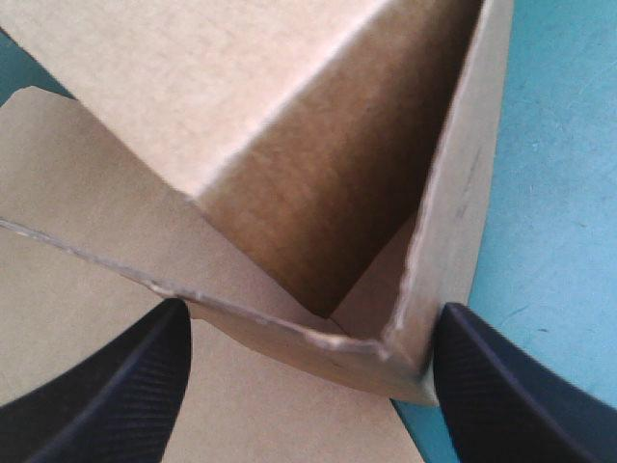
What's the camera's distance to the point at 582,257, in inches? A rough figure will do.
It's about 9 inches away.
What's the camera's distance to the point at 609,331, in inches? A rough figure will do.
It's about 9 inches away.
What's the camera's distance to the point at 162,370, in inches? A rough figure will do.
It's about 4 inches away.
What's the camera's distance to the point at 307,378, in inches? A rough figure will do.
It's about 10 inches away.
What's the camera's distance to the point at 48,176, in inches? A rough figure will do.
It's about 15 inches away.
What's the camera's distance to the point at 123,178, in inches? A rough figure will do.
It's about 14 inches away.
